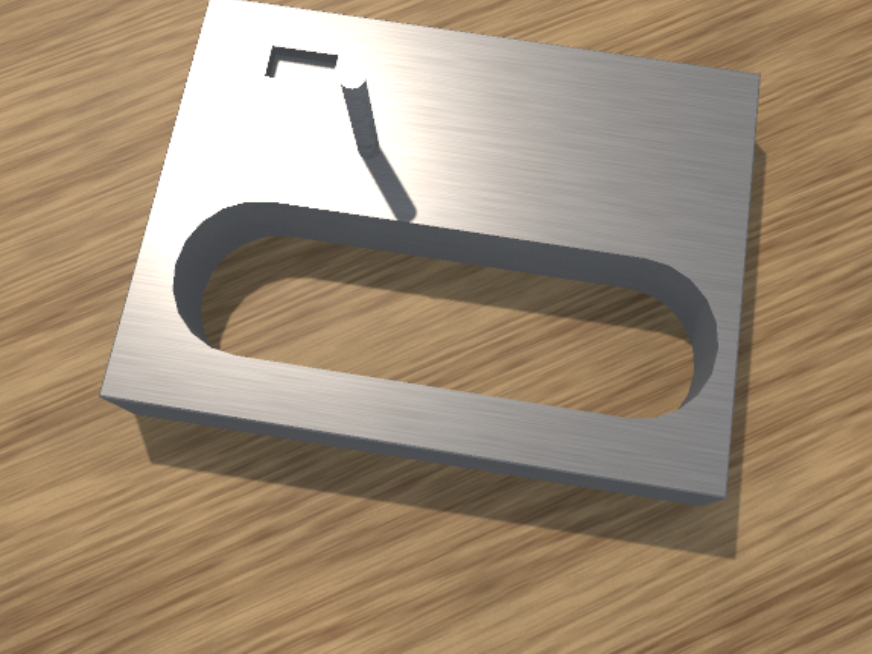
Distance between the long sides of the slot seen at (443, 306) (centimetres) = 5
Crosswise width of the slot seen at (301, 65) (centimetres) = 1
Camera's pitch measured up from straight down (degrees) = 15
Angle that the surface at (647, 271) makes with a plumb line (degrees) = 0
